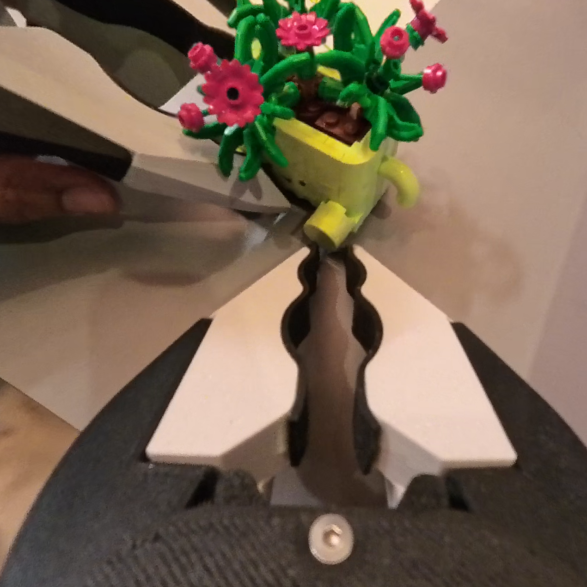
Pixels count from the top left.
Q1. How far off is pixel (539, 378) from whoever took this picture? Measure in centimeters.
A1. 12.9 cm

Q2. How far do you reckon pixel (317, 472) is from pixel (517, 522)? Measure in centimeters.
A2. 9.0 cm

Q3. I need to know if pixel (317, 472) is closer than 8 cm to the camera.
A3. No

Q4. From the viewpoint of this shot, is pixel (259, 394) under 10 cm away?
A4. Yes

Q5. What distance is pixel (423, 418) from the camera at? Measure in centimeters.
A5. 6.9 cm

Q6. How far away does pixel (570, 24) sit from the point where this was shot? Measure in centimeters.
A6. 16.7 cm

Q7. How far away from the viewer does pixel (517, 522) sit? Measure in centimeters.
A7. 5.3 cm

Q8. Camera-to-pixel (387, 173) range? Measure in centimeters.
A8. 12.5 cm

